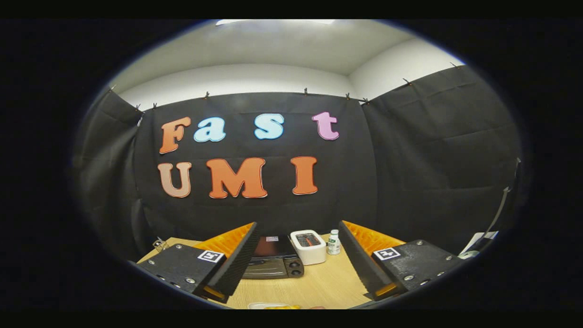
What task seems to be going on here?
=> Gripper approaching objects on a table
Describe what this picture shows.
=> A fisheye view shows two gripper fingers over a table holding a black appliance, a white container and a small bottle, with black curtains behind.
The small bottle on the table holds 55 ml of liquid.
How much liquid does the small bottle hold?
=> The small bottle holds 55 ml of liquid.
i need the depth for the dark toaster oven seen at <274, 261>
(Unit: millimeters) Just the number.
=> 435
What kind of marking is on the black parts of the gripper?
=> Black and white square tags
What depth would a depth sensor at the camera report for the surface at <226, 145>? (Unit: millimeters) Just the number.
=> 932
